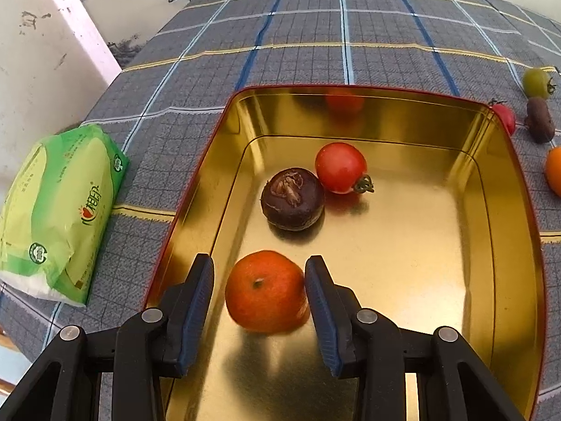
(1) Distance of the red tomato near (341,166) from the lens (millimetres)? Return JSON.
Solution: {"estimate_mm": 153}
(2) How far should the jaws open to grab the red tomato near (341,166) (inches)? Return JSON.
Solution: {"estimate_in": 1.2}
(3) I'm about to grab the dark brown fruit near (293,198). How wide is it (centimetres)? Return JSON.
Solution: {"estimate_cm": 3.6}
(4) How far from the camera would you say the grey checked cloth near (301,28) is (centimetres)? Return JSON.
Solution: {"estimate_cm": 30.8}
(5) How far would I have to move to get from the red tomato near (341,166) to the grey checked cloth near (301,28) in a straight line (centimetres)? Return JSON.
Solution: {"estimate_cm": 24.3}
